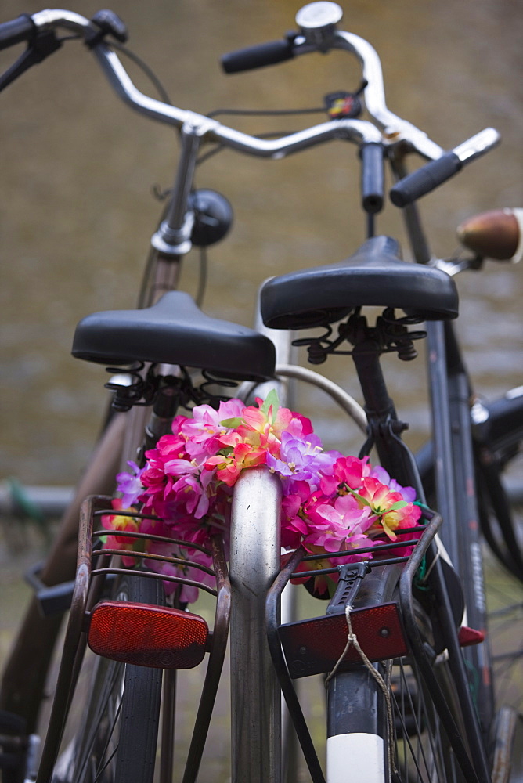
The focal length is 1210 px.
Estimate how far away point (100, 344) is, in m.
1.325
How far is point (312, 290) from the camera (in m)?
1.273
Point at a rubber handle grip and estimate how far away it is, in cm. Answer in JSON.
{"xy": [257, 55], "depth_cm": 190.2}
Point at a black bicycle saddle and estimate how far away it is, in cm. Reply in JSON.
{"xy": [175, 340], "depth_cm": 131.1}
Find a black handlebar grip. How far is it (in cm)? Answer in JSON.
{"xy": [425, 179], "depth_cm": 151.9}
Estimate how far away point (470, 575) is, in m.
1.713
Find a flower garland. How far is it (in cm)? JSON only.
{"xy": [214, 470], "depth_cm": 125.4}
